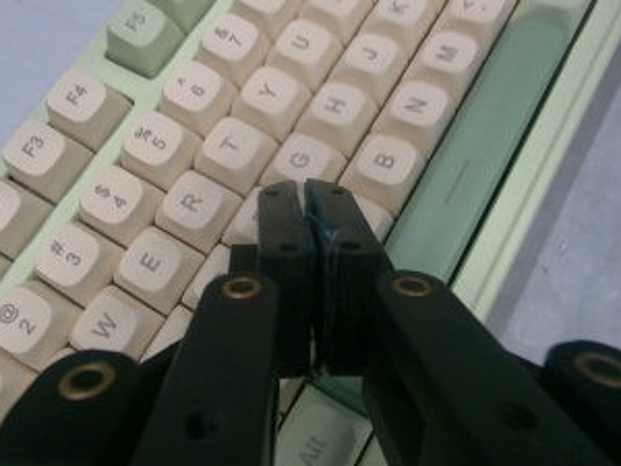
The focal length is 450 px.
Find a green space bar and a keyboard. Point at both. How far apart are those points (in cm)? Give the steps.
Green space bar: at (446, 206), depth ≈ 10.9 cm
Keyboard: at (406, 98), depth ≈ 12.0 cm
Difference in the image plane ≈ 3.1 cm
Depth difference = 12.0 − 10.9 = 1.1 cm
Straight-line distance = √(difference in the image plane² + depth difference²) = √(3.1² + 1.1²) = 3.3 cm
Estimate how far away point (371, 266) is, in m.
0.081
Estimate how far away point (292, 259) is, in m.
0.081
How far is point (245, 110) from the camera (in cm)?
12.4
